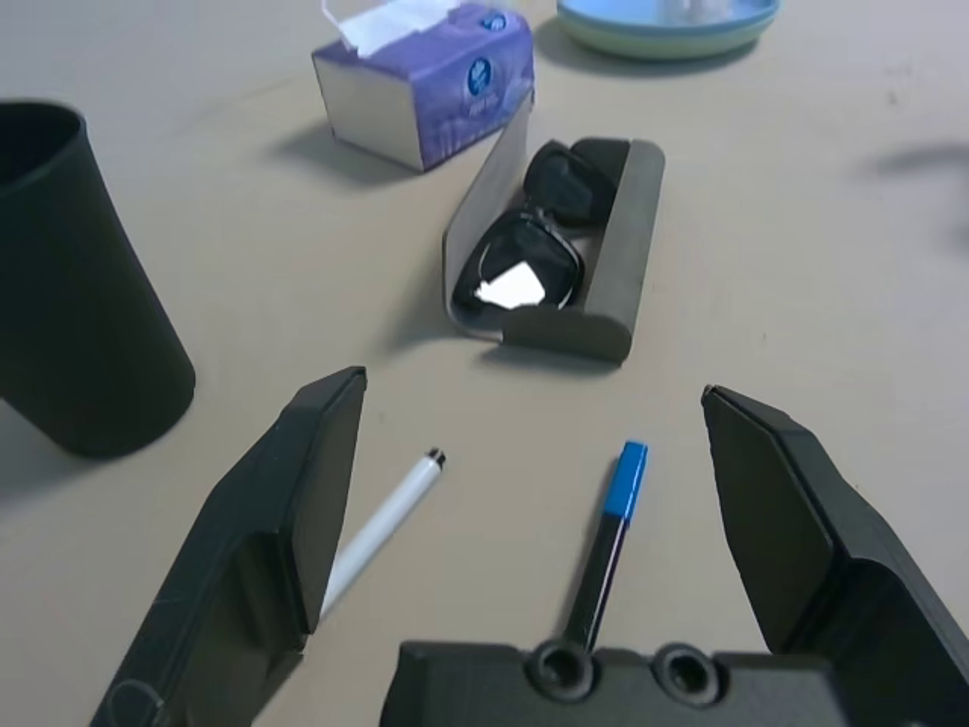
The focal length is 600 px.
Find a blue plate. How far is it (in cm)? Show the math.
Position in the image: (641, 29)
Opposite edges: (565, 29), (763, 29)
Size in the image = 763 - 565 = 198 px
Actual size: about 16.3 cm
Depth = focal length * actual size / size in the image = 600 * 16.3 / 198 = 49.4 cm
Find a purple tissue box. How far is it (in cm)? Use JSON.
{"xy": [415, 102], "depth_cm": 36.1}
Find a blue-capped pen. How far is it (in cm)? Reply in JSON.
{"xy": [624, 488], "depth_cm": 22.0}
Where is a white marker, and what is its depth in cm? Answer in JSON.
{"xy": [391, 514], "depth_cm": 22.0}
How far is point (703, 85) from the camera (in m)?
0.466
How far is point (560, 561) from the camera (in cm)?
21.0
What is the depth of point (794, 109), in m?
0.430
